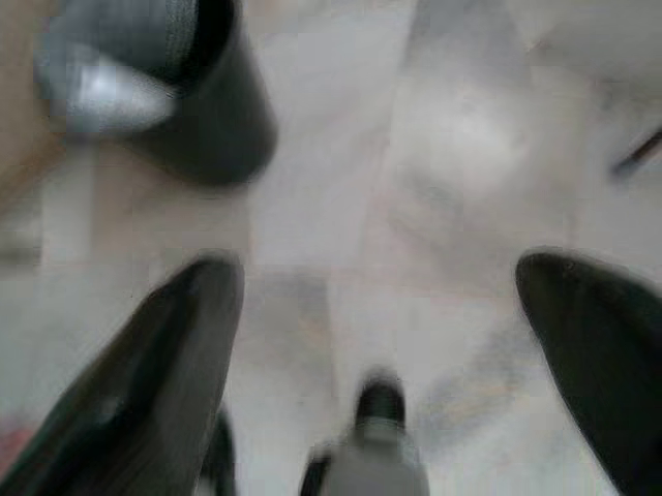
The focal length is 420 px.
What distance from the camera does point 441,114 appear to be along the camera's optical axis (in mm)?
744

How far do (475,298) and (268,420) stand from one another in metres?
0.37

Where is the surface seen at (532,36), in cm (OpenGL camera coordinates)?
(39.2, 38.4, -78.4)

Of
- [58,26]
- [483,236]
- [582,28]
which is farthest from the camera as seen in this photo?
[582,28]

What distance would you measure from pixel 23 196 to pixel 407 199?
788mm

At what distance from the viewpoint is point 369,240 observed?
70.0 centimetres

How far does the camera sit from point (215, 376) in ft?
0.27

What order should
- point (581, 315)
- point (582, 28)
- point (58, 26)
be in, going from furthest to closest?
point (582, 28), point (58, 26), point (581, 315)

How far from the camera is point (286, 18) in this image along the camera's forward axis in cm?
87.1

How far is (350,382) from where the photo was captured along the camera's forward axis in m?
0.64

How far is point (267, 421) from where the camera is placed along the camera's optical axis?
0.65 meters

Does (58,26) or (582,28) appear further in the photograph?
(582,28)

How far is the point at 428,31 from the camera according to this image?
0.79 meters

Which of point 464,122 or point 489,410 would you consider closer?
point 489,410

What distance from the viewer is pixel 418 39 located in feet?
2.60

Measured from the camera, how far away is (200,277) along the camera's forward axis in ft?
0.26

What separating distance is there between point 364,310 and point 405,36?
1.726 feet

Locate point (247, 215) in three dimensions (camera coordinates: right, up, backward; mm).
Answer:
(-140, 47, -770)

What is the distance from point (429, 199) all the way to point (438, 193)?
0.059ft

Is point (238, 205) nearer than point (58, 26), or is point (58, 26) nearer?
point (58, 26)

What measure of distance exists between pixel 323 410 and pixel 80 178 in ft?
2.23

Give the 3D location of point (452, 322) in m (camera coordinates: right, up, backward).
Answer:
(0.197, -0.126, -0.642)

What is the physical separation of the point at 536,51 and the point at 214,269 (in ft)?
2.90
